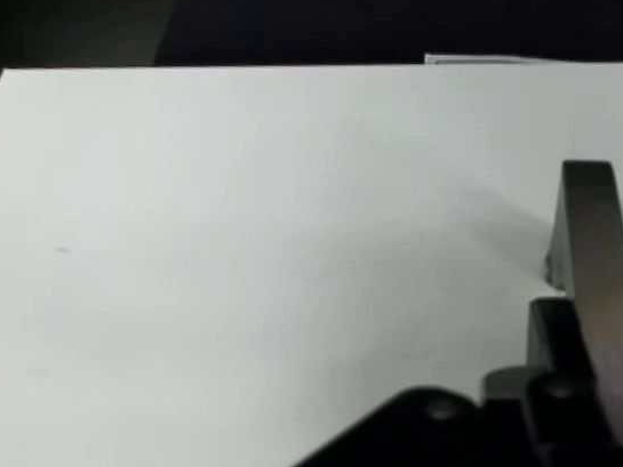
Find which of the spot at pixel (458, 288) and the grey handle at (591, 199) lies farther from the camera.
The spot at pixel (458, 288)

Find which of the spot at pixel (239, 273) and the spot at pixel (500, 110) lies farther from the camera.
The spot at pixel (500, 110)

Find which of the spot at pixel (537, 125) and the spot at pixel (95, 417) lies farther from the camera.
The spot at pixel (537, 125)

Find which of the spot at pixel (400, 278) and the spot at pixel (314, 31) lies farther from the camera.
The spot at pixel (314, 31)

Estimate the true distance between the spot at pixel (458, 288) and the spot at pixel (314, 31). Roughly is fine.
8 in

